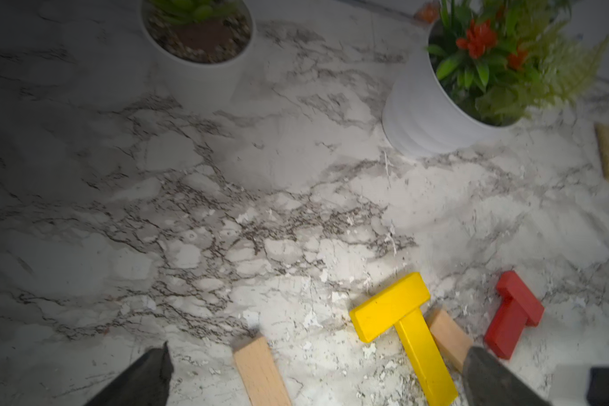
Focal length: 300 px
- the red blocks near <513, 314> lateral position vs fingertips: 24.7 centimetres right
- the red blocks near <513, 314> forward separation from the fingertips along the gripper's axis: 19.7 centimetres
